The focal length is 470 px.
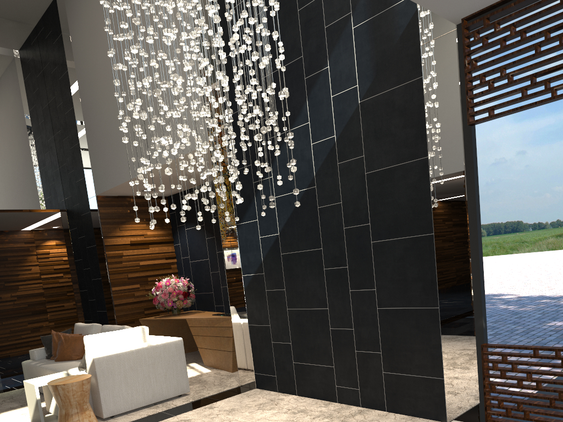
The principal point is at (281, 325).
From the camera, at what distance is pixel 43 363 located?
634 cm

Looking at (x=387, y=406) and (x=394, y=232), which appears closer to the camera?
(x=394, y=232)

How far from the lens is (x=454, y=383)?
362 centimetres

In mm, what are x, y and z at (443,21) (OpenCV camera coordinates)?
(1104, -2061, 3221)

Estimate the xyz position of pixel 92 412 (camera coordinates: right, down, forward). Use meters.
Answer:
(-1.83, 0.86, 4.60)

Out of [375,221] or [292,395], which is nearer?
[375,221]

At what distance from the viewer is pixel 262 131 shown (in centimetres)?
310

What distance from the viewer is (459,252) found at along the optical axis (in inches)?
134

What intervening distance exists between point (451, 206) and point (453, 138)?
1.52 feet

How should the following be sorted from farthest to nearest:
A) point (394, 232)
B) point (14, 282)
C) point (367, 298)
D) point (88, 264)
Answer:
point (14, 282)
point (88, 264)
point (367, 298)
point (394, 232)

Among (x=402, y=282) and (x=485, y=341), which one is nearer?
(x=485, y=341)

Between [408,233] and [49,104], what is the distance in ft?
24.9

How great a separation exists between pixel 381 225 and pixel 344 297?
74 cm

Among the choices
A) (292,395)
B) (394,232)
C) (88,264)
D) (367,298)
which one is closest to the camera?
(394,232)

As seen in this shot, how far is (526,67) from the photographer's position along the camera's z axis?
2812mm

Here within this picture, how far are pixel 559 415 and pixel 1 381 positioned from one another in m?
7.91

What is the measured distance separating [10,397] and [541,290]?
21.1 ft

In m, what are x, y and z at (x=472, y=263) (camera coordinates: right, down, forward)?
(1.33, -0.43, 3.30)

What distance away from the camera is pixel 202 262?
8.04m

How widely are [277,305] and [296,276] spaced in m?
0.43

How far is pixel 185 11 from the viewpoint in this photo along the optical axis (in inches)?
145

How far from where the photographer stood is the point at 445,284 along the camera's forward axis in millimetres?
3539

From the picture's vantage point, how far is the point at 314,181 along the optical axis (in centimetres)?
429
